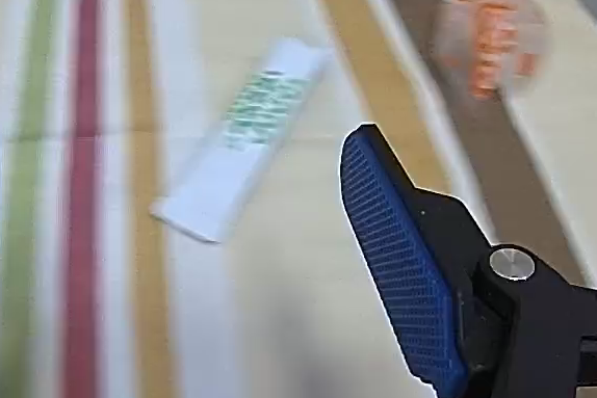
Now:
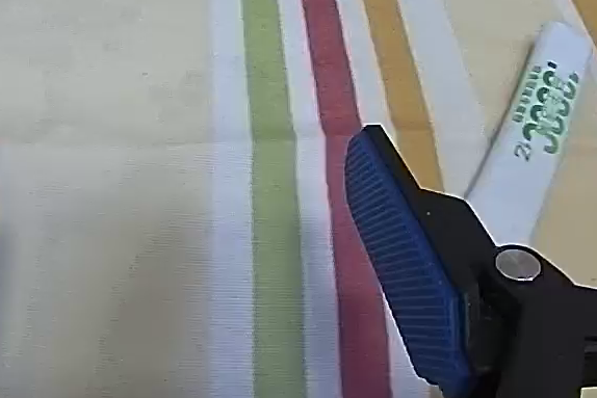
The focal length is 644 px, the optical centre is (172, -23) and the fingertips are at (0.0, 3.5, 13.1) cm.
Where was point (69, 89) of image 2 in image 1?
out of view
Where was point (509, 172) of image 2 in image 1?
[220, 161]
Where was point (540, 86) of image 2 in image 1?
[256, 91]
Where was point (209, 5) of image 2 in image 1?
[0, 49]
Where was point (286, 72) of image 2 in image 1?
[49, 94]
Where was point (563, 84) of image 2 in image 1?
[283, 88]
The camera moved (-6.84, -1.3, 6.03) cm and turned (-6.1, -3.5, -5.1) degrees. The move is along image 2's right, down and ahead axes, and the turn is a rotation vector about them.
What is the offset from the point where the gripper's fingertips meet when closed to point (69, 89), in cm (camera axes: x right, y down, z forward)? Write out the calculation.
Same point in image 1: out of view, so can't triangulate
Depth ≈ 18.1 cm
Right of the camera = (x - centre x) * depth / focal length = (69 - 172) * 18.1 / 644 = -2.9 cm
Down from the camera = (y - centre y) * depth / focal length = (89 - (-23)) * 18.1 / 644 = 3.1 cm
Offset = (right, down, depth) - fingertips = (-2.9, 3.1, 18.1) - (0.0, 3.5, 13.1) = (-2.9, -0.4, 5.0) cm
Would the fingertips close on that exact spot? no
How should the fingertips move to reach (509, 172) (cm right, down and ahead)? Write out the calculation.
Same point in image 1: (220, 161)
Lens distortion: too large to triangulate
Depth ≈ 15.3 cm
Right of the camera ≈ 9.2 cm
Down from the camera ≈ 5.3 cm
Offset = (right, down, depth) - fingertips = (9.2, 5.3, 15.3) - (0.0, 3.5, 13.1) = (9.2, 1.8, 2.2) cm
Would the fingertips close on that exact spot? no
